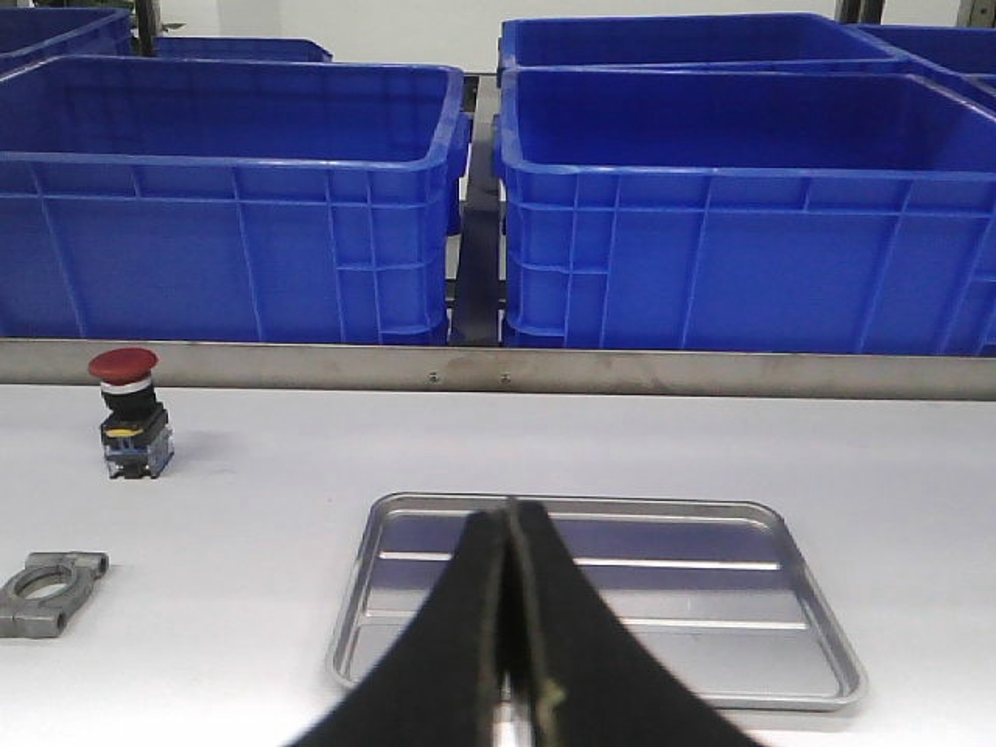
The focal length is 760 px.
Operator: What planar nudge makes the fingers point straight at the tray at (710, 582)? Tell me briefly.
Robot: 10.9 centimeters right and 17.6 centimeters down.
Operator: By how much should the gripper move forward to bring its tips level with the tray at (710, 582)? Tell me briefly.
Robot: It's 22.7 centimeters.
